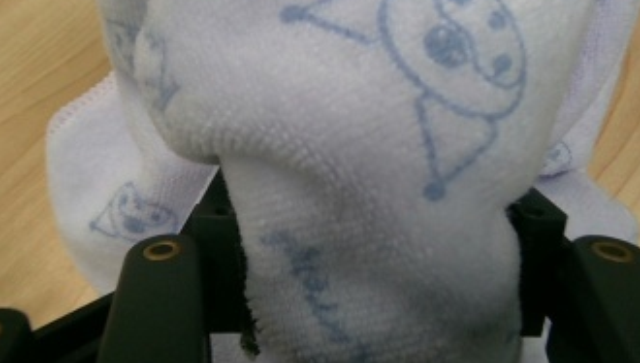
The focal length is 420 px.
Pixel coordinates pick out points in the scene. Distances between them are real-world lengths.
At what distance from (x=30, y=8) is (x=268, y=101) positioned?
0.188 m

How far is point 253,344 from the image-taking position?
0.078 metres

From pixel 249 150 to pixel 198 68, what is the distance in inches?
0.59

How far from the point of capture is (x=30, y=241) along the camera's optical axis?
174mm

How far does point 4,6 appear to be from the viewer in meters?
0.185

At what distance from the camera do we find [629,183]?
0.619 ft

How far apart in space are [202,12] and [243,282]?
4.6 centimetres

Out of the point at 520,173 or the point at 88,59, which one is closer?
the point at 520,173

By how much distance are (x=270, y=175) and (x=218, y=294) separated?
28 mm

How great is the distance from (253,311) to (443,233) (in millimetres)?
36

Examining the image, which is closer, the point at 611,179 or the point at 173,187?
the point at 173,187

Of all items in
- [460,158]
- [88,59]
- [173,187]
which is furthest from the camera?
[88,59]

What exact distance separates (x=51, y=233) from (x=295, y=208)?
0.510ft

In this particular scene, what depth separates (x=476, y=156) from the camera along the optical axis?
2.43 inches

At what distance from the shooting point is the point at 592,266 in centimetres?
6.8

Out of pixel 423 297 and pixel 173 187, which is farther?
pixel 173 187

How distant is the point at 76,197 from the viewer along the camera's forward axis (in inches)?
5.79

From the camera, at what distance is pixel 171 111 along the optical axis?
69 mm

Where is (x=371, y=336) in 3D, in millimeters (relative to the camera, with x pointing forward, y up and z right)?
(68, -25, 8)

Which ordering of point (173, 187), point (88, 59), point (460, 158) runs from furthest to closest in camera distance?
point (88, 59) → point (173, 187) → point (460, 158)

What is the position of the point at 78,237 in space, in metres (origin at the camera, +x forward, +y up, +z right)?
(0.143, -0.019, -0.083)

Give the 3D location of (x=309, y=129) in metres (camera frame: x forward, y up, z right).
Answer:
(0.060, 0.007, -0.002)

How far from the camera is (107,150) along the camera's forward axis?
0.153 metres
